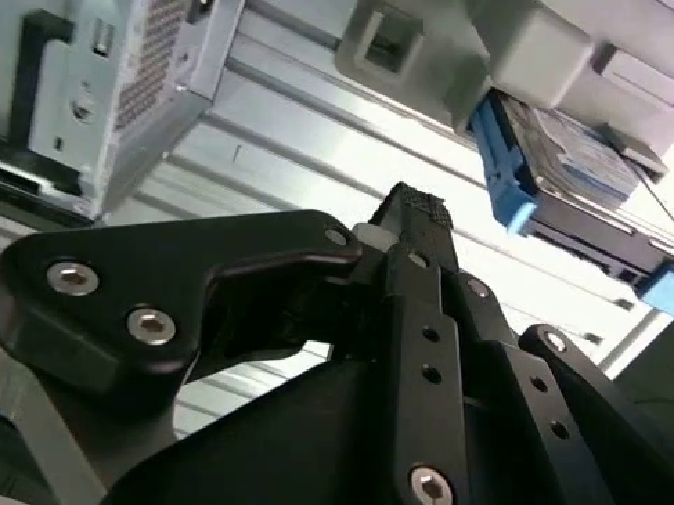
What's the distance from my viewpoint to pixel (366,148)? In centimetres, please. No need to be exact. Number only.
37
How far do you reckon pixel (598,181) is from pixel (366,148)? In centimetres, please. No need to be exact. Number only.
17
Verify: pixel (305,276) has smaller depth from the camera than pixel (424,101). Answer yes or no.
Yes.
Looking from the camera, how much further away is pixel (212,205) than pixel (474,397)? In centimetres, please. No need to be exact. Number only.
30
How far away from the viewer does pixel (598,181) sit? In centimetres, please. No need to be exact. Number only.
24
